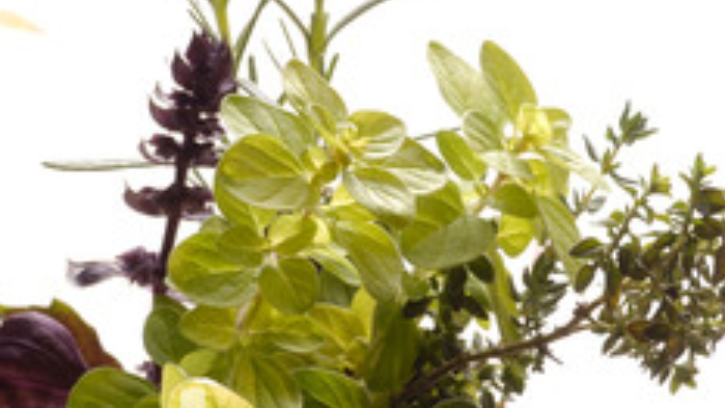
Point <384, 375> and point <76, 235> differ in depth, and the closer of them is point <384, 375>.
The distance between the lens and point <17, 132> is 92.1 centimeters.
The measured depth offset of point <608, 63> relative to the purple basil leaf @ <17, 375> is 39.7 centimeters.
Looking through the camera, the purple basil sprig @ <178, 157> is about 56.7 centimeters away.
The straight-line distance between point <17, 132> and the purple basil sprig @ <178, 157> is 36.3 centimeters.
